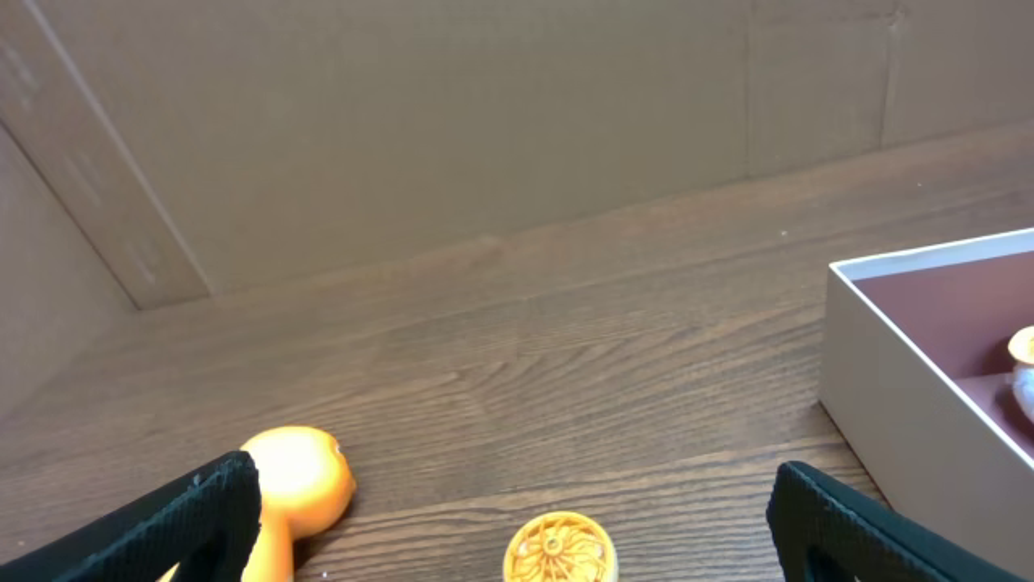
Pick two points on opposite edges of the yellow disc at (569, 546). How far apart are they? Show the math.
Actual size: about 4.8 cm
Edge pixels: (508, 546), (613, 546)
Size in pixels = 613 - 508 = 105 px
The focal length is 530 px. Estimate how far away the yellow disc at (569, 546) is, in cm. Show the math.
Distance from the camera = focal length * actual size / size in pixels = 530 * 4.8 / 105 = 24.2 cm
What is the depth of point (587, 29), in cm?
50.4
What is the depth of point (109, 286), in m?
0.641
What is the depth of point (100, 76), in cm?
51.6
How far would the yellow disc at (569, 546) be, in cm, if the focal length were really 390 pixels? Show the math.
Distance from the camera = focal length * actual size / size in pixels = 390 * 4.8 / 105 = 17.8 cm
